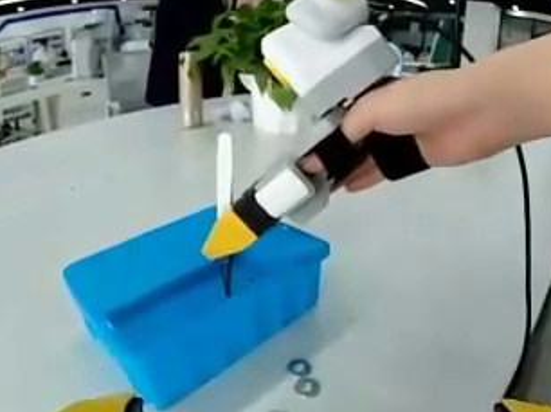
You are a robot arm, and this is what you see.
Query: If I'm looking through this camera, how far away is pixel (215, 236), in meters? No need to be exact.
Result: It's 0.26 m away.
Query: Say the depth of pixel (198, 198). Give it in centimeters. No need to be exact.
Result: Maybe 50 cm.
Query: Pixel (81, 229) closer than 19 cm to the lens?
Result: no
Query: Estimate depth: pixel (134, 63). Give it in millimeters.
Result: Roughly 2450 mm.
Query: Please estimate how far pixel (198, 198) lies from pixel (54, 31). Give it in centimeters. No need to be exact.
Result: About 520 cm, straight-line.
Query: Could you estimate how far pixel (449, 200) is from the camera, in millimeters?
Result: About 493 mm.
